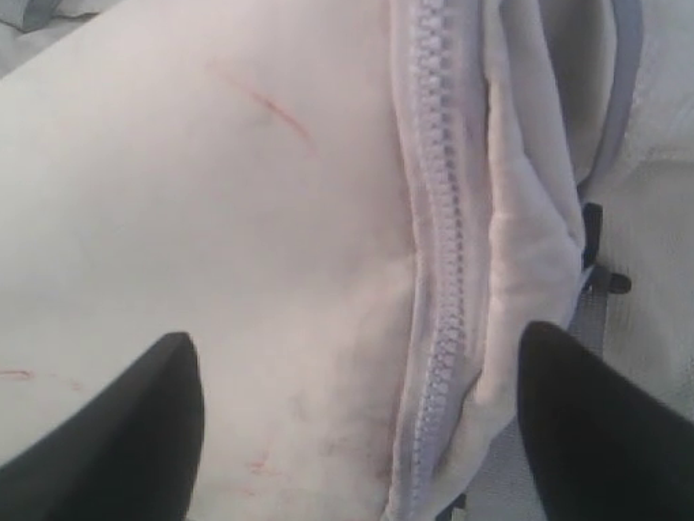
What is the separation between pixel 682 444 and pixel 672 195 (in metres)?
0.152

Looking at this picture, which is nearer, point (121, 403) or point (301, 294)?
point (121, 403)

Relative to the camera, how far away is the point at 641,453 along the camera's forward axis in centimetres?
7.8

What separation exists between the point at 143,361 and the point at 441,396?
7.9cm

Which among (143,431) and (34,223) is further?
(34,223)

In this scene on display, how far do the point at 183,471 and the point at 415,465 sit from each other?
0.075 m

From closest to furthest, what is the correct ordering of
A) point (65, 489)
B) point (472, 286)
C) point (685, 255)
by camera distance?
1. point (65, 489)
2. point (472, 286)
3. point (685, 255)

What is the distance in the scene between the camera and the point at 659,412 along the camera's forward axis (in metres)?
0.088

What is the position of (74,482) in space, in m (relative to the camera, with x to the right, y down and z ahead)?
(-0.030, 0.024, 0.076)

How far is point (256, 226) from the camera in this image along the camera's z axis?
0.179 meters

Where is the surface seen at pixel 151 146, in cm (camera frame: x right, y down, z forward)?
(-5.3, -3.1, 18.1)

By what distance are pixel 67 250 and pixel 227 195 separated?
0.058 m

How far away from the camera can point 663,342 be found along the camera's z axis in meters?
0.225

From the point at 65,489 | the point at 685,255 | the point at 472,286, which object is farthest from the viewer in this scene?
the point at 685,255

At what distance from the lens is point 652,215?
21.3 cm

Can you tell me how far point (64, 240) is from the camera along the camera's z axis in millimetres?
199

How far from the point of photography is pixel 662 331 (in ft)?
0.735

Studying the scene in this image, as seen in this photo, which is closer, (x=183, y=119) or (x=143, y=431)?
(x=143, y=431)

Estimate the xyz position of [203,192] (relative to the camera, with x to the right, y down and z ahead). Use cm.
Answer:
(-3.9, -1.9, 18.1)

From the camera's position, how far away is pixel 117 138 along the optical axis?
0.184 m

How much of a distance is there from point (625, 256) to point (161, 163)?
14.6cm

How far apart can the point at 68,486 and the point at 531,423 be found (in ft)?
0.237

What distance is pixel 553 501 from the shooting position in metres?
0.107
